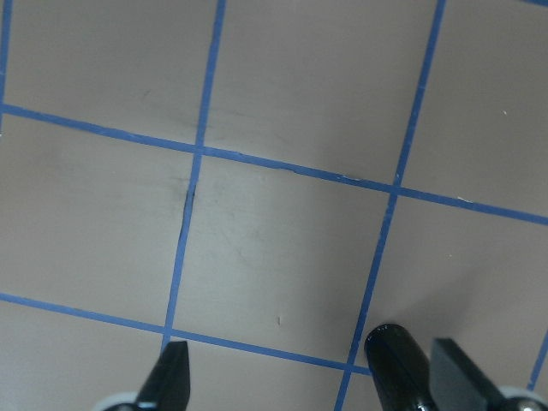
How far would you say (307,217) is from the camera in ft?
1.59

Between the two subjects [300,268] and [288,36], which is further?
[300,268]

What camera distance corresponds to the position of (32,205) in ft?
1.60

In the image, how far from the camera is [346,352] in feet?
1.69

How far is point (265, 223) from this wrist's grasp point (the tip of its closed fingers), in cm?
33.0

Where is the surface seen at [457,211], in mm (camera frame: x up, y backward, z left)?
(-9, -482, -219)

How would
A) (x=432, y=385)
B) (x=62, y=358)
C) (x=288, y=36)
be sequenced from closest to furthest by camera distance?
(x=432, y=385)
(x=288, y=36)
(x=62, y=358)

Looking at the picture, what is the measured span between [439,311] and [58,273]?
48.7 cm

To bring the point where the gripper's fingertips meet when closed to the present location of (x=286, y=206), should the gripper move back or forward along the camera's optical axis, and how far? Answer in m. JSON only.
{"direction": "forward", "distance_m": 0.323}

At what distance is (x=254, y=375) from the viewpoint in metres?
0.52

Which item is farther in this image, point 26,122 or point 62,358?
point 62,358

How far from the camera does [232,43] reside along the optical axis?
1.488ft

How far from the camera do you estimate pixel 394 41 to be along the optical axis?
1.477ft

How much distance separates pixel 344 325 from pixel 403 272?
0.10 meters

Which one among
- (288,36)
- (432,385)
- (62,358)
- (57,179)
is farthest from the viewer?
(62,358)

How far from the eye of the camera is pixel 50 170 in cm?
48.1

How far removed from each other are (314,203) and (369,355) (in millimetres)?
194

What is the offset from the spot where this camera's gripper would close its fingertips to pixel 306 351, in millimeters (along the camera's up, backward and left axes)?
(-132, -355, -26)

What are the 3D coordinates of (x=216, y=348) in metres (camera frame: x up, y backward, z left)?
(-0.188, -0.516, 0.080)

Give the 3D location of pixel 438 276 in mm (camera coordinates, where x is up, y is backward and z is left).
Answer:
(-90, -496, -202)

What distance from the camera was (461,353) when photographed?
13.2 centimetres

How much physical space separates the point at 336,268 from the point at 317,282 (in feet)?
0.10

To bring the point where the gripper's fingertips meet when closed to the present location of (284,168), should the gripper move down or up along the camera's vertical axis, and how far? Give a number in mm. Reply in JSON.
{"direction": "up", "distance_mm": 102}

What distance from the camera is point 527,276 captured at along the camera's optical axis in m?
0.49

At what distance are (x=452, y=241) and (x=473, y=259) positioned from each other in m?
0.04

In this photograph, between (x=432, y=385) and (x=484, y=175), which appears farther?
(x=484, y=175)

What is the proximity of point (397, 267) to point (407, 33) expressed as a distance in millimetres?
276
